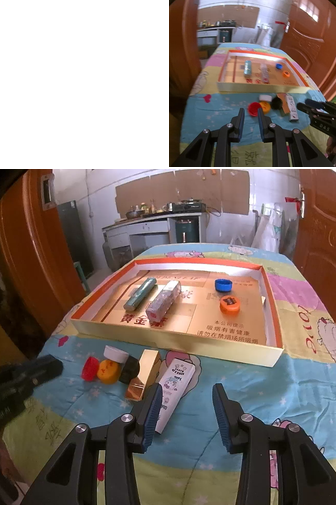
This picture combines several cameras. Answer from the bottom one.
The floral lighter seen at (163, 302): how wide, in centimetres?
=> 2.7 cm
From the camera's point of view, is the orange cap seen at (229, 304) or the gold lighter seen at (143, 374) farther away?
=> the orange cap
